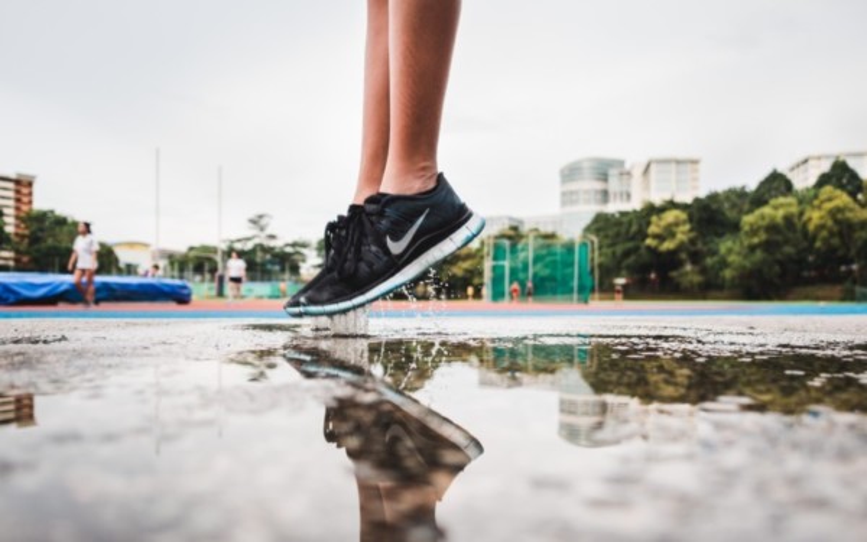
object width the black sneaker at 389,249: 11.0 cm.
the black sneaker at 389,249 to the white rubber sole at 400,275 dist: 3.4 cm.
the black sneaker at 389,249 depth (from camera): 91.3 cm.
length estimate for the white rubber sole at 400,275: 25.6 cm.
